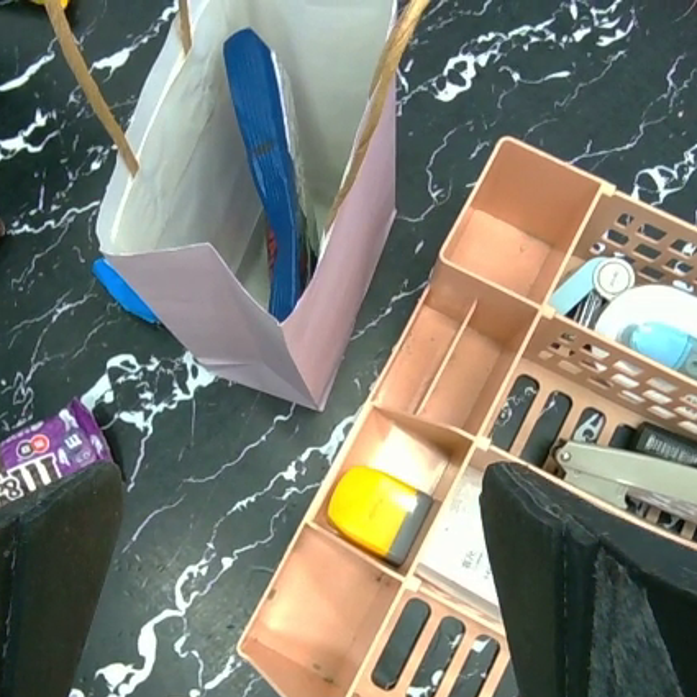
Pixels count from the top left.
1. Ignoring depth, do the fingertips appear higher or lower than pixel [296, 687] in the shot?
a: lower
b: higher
b
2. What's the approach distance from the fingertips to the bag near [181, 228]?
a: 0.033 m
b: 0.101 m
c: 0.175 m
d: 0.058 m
c
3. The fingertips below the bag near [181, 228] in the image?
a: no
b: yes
b
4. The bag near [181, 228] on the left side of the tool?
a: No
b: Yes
b
